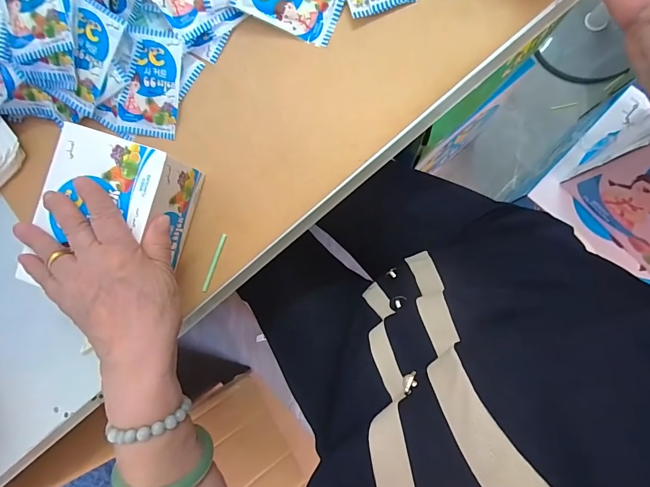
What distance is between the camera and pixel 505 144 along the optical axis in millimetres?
933

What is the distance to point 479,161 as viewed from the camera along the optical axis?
0.93m

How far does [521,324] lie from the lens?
0.22 m

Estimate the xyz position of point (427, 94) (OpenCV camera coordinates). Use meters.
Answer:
(0.097, -0.142, 0.335)

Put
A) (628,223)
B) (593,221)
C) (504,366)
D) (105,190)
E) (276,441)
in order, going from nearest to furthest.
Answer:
1. (504,366)
2. (105,190)
3. (276,441)
4. (628,223)
5. (593,221)

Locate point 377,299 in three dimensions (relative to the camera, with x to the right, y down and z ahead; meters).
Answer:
(0.059, 0.063, 0.395)

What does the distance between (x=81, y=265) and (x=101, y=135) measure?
0.369ft

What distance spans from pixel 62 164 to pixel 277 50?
0.750 ft

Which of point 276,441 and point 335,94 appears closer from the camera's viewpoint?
point 335,94

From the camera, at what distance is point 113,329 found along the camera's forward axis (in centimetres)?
26.3

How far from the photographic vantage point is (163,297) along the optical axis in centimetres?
27.7

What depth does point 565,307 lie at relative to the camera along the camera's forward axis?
225 millimetres

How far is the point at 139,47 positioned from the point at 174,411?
0.34m

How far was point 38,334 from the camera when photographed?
43.1cm

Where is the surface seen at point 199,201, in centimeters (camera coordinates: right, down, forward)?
(-12.8, -4.3, 36.1)

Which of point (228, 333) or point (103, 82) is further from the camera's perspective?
point (228, 333)

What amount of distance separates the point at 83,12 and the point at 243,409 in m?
0.51

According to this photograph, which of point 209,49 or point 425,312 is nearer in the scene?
point 425,312

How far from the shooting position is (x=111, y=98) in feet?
1.21

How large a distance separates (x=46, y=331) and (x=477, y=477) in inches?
19.65

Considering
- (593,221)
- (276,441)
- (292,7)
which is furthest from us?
(593,221)

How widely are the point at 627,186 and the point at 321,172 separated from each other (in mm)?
524

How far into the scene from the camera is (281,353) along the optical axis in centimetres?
50.8
